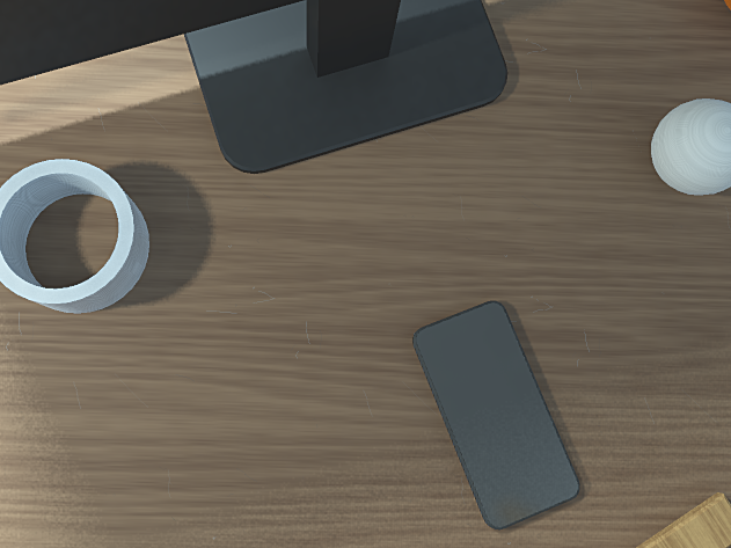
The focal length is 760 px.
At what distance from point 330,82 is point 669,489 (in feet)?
1.216

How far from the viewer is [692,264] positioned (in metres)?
0.558

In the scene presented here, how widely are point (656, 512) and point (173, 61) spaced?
0.467 metres

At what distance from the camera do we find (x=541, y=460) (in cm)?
51.7

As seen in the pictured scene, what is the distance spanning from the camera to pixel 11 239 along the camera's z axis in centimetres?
50.0

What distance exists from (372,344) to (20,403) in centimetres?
24.1

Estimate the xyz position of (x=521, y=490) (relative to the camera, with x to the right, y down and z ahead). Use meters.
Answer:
(0.105, 0.145, 0.513)

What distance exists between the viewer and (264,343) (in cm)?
52.6

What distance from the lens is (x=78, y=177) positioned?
49.6 centimetres

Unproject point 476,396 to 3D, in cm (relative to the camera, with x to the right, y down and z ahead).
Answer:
(7.6, 8.4, 52.2)

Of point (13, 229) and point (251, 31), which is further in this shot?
point (251, 31)

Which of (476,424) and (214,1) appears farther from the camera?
(476,424)

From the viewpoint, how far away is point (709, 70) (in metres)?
0.586

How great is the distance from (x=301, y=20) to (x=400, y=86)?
0.289ft

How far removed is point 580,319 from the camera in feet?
1.787

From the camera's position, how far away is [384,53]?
1.808 ft
